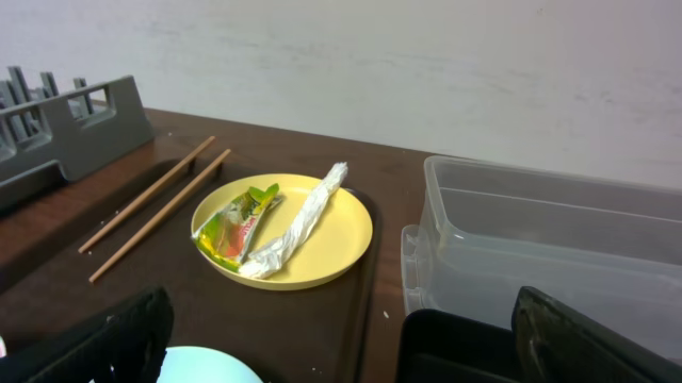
The TCP reaches the light blue bowl at <203, 365> after a tool-frame translation of 7.6 centimetres left, 9.9 centimetres down and 6.3 centimetres forward.
To line the gripper up with the yellow plate at <335, 246>, it needs to move 0.4 centimetres left.
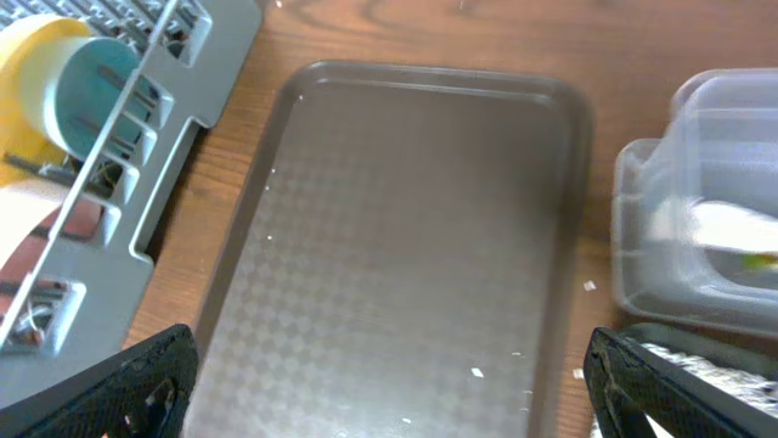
The TCP reaches the yellow plate at <37, 29> after a tool-frame translation of 28.7 centimetres left, 7.8 centimetres up and 28.1 centimetres forward.
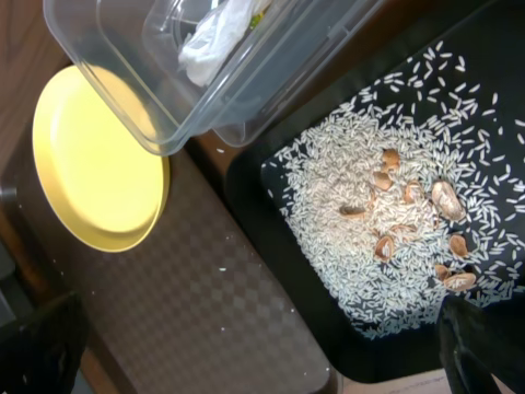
The TCP reaches the black tray at <512, 32> after a tool-frame translation of 14.1 centimetres right, 7.3 centimetres up and 14.5 centimetres forward.
